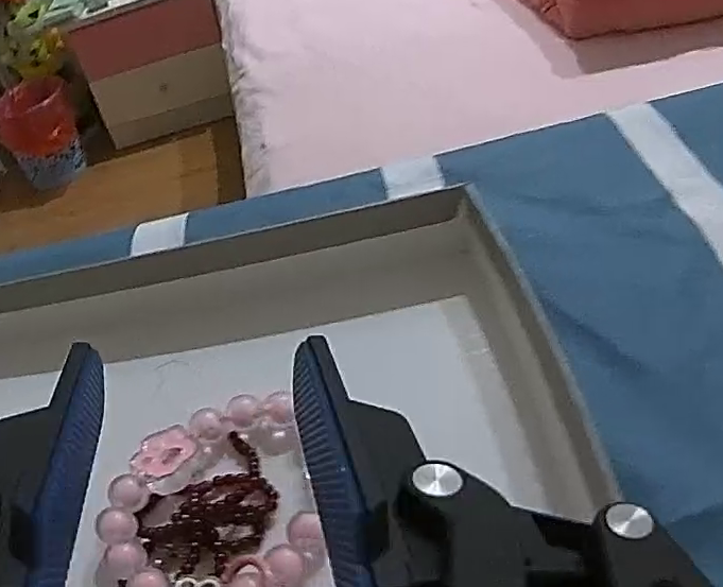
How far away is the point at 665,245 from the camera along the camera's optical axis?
0.263 meters

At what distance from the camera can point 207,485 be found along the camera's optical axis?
0.666 ft

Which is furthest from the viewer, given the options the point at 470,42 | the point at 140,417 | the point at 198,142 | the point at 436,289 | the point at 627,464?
the point at 198,142

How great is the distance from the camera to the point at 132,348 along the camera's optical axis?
26.5 cm

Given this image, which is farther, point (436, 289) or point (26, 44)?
point (26, 44)

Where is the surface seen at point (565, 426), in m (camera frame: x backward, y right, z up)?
(-0.191, 0.063, -0.041)

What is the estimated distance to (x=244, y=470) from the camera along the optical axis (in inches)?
8.31

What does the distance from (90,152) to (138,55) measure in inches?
15.69

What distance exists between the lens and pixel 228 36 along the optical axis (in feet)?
4.499

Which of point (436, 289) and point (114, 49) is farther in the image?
point (114, 49)

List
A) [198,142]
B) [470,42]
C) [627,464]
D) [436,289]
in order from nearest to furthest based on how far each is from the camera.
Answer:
[627,464]
[436,289]
[470,42]
[198,142]

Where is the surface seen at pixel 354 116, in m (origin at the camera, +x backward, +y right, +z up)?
(-0.991, -0.007, 0.271)

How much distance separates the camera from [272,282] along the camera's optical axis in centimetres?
26.7

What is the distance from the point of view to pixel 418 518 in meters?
0.082

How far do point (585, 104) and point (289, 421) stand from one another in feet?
2.768

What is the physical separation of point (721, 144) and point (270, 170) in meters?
0.711

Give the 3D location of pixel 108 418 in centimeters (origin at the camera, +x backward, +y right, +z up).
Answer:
(-24.1, -9.6, -5.1)

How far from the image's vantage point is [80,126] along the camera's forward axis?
6.315ft

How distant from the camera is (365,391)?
23.7 cm

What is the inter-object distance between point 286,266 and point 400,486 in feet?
0.616

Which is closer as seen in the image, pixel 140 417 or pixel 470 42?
pixel 140 417

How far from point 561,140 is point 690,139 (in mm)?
73

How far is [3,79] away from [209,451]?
7.276ft
